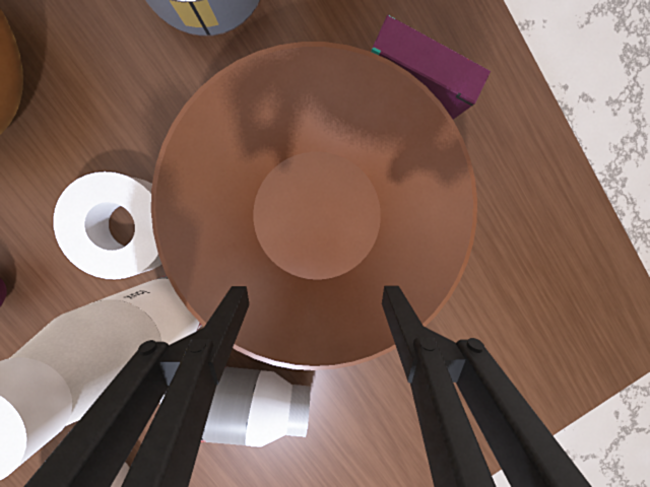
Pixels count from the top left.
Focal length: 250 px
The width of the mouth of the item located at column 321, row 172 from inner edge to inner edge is 176 mm.
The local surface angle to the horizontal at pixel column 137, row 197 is 0°.
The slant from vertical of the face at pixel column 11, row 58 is 25°.
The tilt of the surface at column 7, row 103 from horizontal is 63°.
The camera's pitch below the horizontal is 84°.
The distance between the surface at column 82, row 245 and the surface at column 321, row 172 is 166 mm.
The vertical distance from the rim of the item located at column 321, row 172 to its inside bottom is 46 mm.
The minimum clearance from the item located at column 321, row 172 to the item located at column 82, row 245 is 27 mm.
